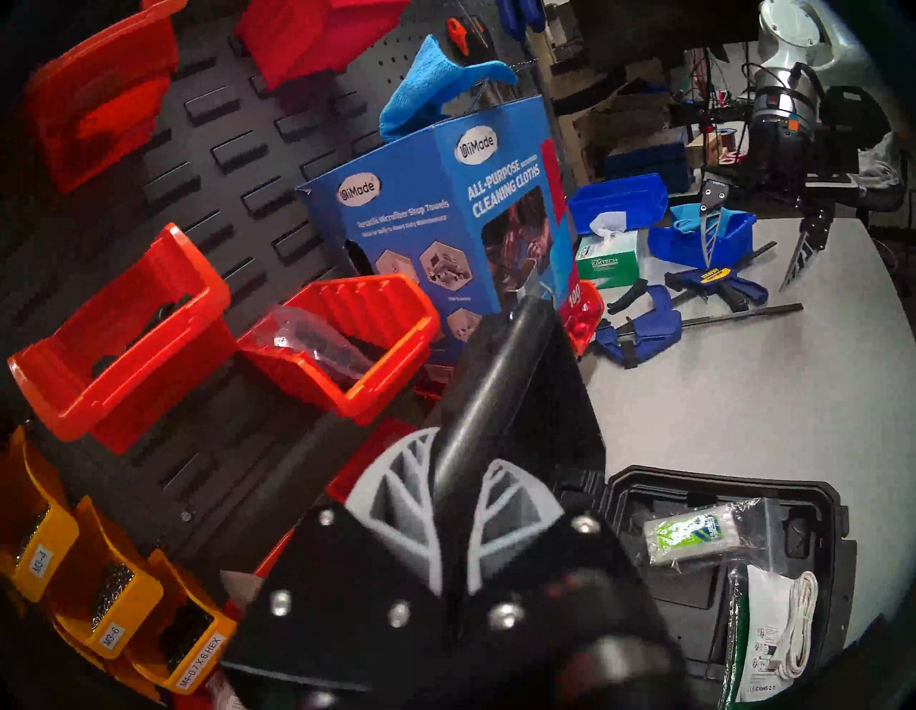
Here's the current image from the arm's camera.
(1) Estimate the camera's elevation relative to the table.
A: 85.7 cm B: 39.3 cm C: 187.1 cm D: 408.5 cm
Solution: B: 39.3 cm
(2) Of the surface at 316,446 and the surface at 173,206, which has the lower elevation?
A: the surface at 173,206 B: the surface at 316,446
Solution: B: the surface at 316,446
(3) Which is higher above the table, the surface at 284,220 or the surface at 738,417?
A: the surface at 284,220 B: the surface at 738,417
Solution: A: the surface at 284,220
